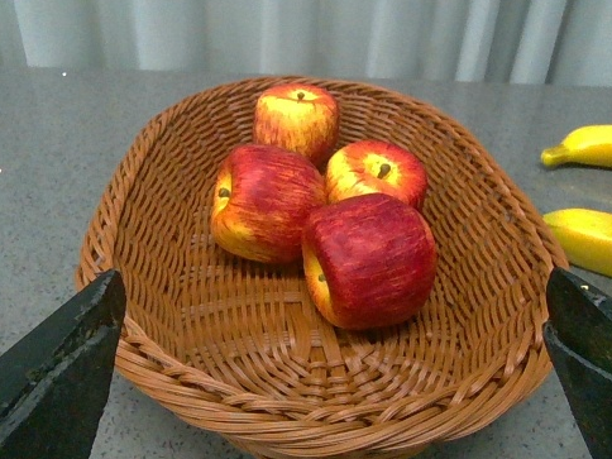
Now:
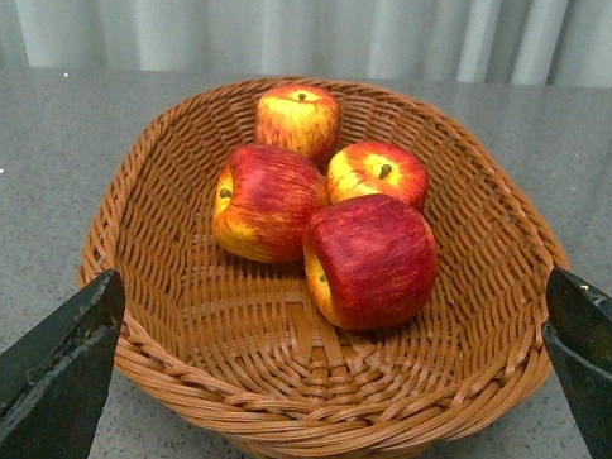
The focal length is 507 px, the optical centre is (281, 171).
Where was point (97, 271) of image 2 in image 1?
[96, 271]
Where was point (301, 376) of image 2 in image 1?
[300, 376]
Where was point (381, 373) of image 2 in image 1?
[380, 373]
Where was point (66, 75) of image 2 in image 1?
[64, 74]
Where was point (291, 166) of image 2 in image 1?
[290, 165]
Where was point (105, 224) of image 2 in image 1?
[103, 224]
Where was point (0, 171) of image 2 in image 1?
out of view
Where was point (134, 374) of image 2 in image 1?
[132, 375]
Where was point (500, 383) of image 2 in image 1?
[499, 383]
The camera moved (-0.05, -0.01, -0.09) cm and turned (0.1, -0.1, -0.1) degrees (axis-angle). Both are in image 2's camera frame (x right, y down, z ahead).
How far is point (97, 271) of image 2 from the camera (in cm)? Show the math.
Match in image 1: (96, 271)
Lens distortion: small
Corrected for the turn = (96, 271) rotated by (-0.1, 0.1, 0.1) degrees = (97, 272)
Shift in y = 272 - 271 = 1 px, too small to triangulate
Depth by eye ≈ 22.8 cm
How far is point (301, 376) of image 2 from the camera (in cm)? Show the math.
Match in image 1: (300, 376)
Lens distortion: small
Corrected for the turn = (300, 376) rotated by (-0.1, 0.1, 0.1) degrees = (301, 377)
Shift in y = 377 - 376 = 1 px, too small to triangulate
Depth by eye ≈ 24.8 cm
